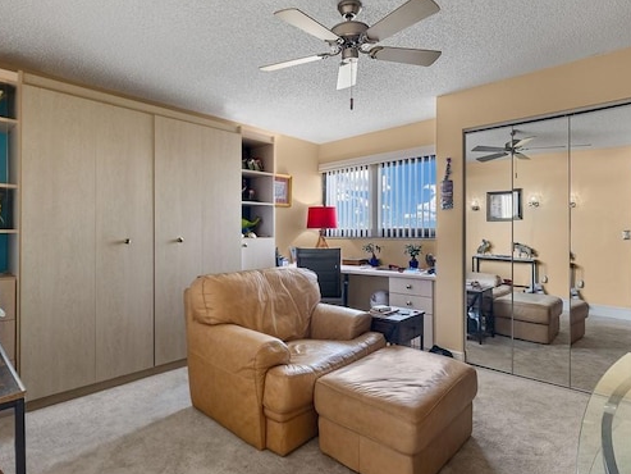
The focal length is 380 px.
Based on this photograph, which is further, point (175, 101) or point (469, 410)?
point (175, 101)

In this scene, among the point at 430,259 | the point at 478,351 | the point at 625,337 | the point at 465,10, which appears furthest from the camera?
the point at 430,259

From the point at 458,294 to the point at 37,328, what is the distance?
337 centimetres

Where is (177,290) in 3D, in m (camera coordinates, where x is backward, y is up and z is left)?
(-3.38, -0.48, 1.24)

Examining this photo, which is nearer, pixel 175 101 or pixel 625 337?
pixel 625 337

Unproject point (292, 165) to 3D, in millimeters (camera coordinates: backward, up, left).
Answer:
(-5065, 947, 313)

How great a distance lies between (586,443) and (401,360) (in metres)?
0.92

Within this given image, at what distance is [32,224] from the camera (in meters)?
2.56

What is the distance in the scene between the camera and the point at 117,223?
2.99 metres

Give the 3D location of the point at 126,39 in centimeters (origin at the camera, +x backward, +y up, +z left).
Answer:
(-243, 128, 123)

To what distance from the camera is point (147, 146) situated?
318cm

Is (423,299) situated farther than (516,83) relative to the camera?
Yes

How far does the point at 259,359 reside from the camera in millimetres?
2023

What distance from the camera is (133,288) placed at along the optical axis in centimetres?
309

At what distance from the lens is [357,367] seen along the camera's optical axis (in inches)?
84.8

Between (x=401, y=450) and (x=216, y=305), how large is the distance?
1357mm

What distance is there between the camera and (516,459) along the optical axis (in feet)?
6.62

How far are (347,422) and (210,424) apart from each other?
0.99 m

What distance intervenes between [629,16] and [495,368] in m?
2.67

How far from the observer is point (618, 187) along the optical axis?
277cm

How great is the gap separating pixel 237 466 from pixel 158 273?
6.04 feet

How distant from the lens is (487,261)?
3399 mm

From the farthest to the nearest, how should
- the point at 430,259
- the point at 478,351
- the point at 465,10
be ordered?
the point at 430,259, the point at 478,351, the point at 465,10
